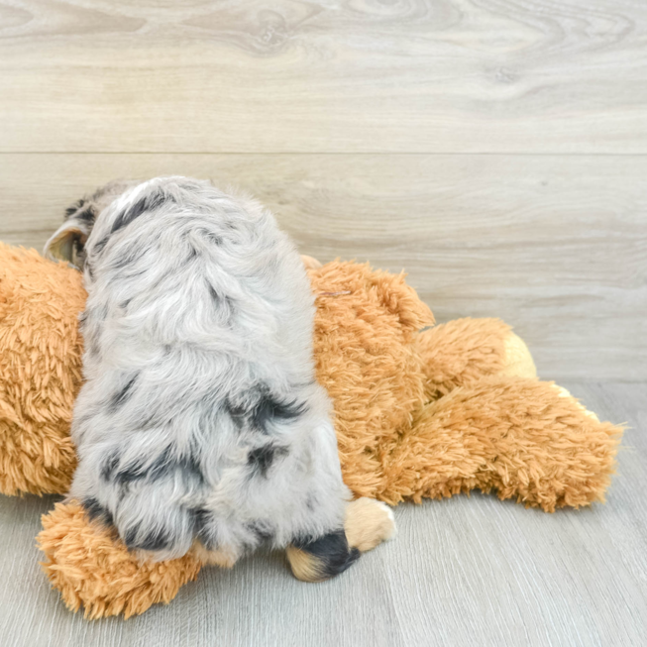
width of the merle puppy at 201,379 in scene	140 mm.
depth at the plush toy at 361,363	560 mm.
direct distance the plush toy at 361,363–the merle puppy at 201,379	137 mm.
